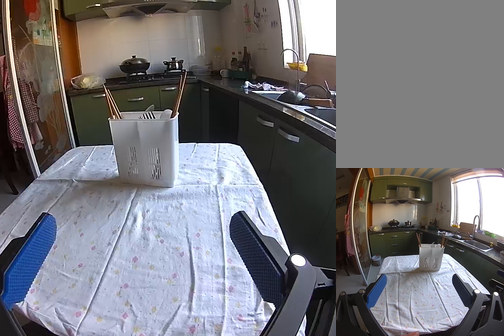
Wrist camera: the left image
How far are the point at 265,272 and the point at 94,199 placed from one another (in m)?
0.42

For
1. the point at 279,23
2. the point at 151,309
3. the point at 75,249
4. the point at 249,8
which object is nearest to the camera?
the point at 151,309

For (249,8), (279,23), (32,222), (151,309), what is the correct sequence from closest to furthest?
(151,309)
(32,222)
(279,23)
(249,8)

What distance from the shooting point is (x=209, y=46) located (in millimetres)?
2282

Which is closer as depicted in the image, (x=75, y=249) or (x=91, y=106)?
(x=75, y=249)

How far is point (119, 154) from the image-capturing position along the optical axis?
476mm

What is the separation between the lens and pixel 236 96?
116.6cm

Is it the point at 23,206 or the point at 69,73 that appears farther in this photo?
the point at 69,73

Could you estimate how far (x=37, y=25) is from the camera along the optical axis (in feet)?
3.81

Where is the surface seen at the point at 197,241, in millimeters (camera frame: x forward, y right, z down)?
(340, 51, 122)

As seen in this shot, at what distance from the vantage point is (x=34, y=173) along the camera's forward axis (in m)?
1.22

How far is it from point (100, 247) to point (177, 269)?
0.13 meters

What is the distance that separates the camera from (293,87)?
4.182 ft

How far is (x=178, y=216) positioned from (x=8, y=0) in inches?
57.93

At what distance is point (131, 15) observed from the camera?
6.586 feet

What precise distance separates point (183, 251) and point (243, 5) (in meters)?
2.29

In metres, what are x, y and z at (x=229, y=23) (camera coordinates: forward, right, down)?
(1.965, 0.759, -1.612)

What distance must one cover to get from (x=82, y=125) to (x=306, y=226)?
2.04m

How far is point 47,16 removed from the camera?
4.253 feet

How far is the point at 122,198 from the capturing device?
450 mm

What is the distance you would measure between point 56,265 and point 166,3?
228.3 centimetres

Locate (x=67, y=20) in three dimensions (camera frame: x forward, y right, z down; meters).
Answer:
(1.768, -1.060, -1.639)

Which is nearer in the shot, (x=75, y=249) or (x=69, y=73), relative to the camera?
(x=75, y=249)
